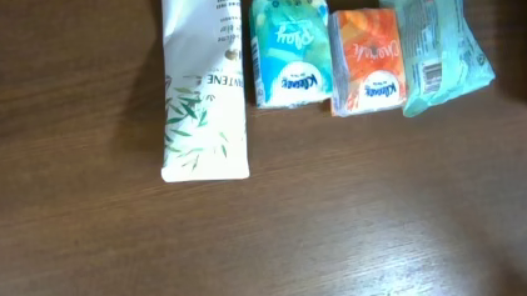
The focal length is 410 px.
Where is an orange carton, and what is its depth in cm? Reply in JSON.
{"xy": [363, 29], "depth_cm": 29.5}
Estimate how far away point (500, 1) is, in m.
0.351
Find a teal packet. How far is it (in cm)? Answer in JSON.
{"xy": [446, 64], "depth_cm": 30.0}
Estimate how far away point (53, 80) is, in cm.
28.0
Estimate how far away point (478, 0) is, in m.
0.346
